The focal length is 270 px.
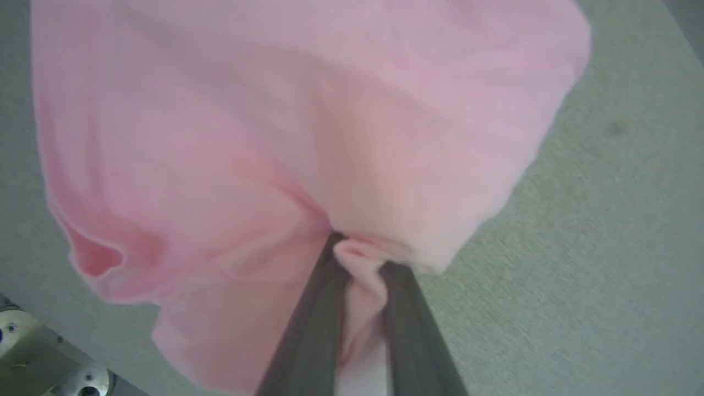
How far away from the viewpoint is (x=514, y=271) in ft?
0.561

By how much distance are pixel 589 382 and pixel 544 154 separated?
0.175m

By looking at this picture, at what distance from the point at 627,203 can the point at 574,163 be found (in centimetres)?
5.8

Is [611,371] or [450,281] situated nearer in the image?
[450,281]

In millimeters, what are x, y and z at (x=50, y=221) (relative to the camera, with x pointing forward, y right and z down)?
(137, -161, 13)

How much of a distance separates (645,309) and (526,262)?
0.127 metres

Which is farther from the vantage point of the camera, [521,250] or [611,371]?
[611,371]

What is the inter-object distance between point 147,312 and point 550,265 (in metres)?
0.249

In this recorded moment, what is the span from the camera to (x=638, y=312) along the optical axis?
0.645 ft

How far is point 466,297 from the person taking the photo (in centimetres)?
16.7

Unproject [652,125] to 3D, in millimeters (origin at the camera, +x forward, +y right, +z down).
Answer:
(192, 224, -54)

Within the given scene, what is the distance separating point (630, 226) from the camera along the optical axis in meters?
0.190

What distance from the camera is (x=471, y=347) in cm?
17.0

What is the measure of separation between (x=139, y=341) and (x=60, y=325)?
0.048 metres

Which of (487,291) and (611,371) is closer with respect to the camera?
(487,291)

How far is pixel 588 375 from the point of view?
0.625 ft

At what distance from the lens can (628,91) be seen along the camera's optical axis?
18.6 cm

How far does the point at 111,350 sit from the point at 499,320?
237 millimetres

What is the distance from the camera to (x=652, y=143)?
0.630 feet

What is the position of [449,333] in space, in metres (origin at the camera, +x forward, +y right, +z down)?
(0.167, 0.060, 0.085)

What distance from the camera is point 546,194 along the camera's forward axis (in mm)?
173
